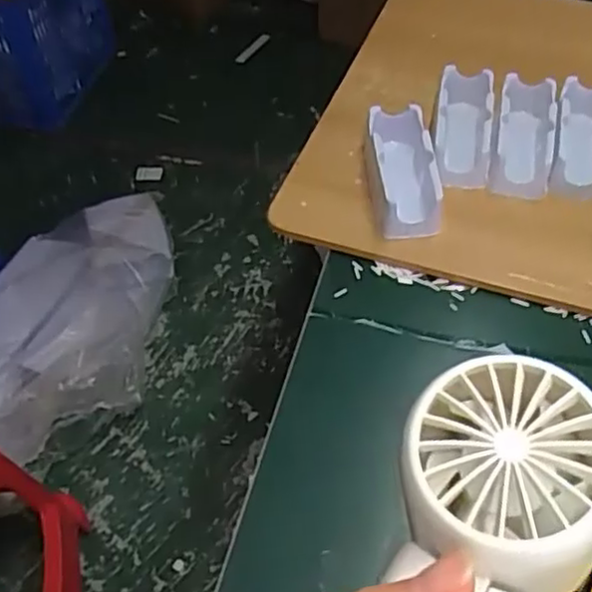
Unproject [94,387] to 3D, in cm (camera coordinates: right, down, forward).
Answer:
(-37.6, 16.9, 132.5)

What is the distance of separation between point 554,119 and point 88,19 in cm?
165.7

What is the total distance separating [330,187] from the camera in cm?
80.0

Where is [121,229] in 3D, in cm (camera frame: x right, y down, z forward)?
(-39.4, -15.3, 158.2)

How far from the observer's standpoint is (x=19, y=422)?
4.291ft

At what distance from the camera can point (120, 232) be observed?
1.573m

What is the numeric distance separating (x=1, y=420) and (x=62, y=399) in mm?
105

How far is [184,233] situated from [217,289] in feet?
0.624

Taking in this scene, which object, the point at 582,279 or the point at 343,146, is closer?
the point at 582,279

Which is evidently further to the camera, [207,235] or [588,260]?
[207,235]

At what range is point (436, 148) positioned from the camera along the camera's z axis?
74.7cm

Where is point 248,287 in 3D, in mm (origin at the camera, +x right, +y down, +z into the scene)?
(-109, -22, 1618)

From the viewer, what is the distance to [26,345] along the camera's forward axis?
56.69 inches

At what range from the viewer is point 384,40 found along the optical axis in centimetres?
95.4

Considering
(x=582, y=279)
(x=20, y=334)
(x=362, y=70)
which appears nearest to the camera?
(x=582, y=279)

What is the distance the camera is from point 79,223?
5.277ft

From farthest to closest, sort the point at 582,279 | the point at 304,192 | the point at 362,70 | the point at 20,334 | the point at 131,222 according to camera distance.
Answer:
the point at 131,222 → the point at 20,334 → the point at 362,70 → the point at 304,192 → the point at 582,279

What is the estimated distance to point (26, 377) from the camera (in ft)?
4.590

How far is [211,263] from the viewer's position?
1666 millimetres

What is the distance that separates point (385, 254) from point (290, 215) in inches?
4.61

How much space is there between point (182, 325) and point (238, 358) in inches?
6.10

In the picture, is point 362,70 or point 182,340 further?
point 182,340

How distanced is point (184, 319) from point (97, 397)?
11.76 inches
